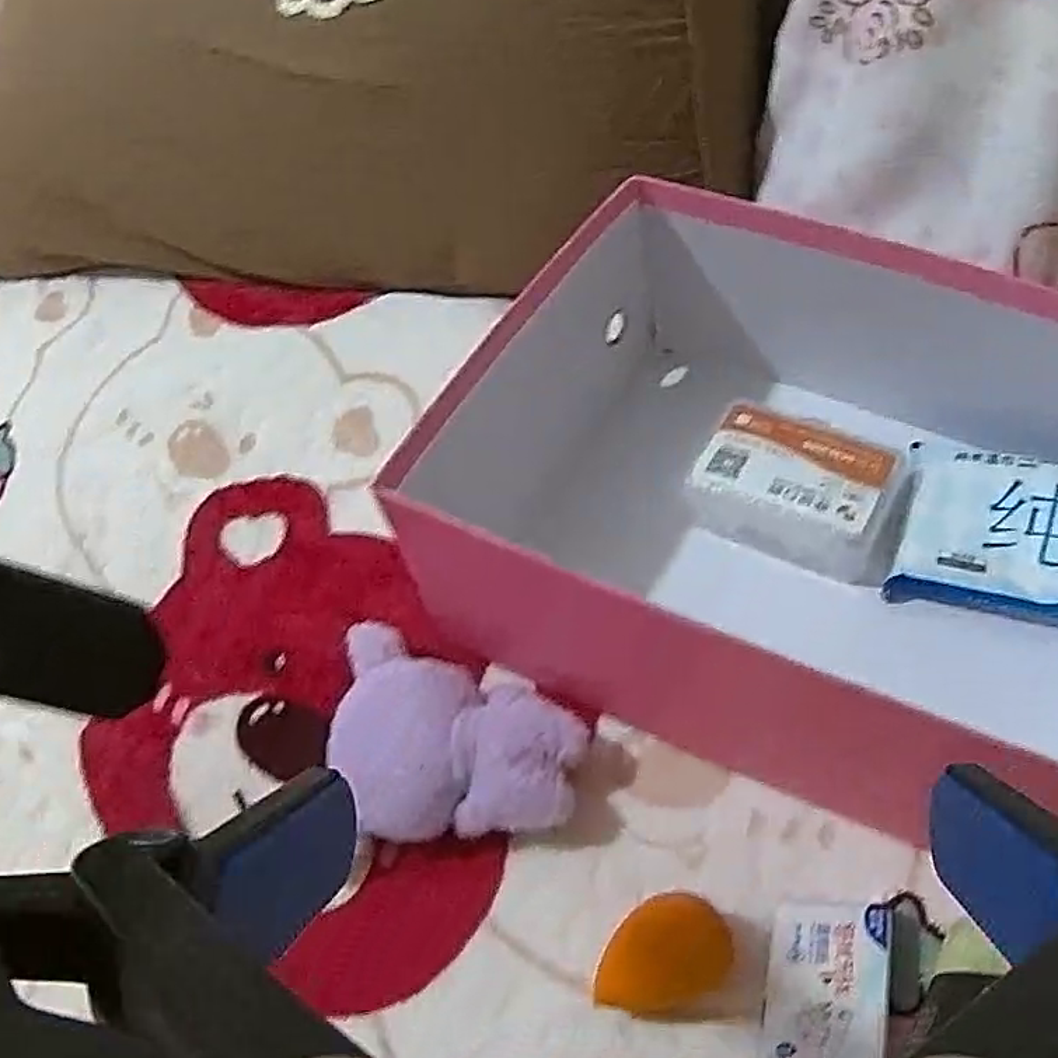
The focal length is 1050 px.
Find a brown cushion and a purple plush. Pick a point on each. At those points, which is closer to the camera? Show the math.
Brown cushion: pixel (439, 102), depth ~ 49.7 cm
Purple plush: pixel (432, 754), depth ~ 38.6 cm
Compare the depths: 38.6 < 49.7
Closer to the camera: purple plush
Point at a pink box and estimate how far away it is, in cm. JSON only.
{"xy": [541, 514], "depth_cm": 48.6}
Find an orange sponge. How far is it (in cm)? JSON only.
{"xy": [664, 957], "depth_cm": 34.0}
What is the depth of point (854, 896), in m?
0.37
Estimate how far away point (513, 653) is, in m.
0.42
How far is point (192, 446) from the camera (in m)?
0.54
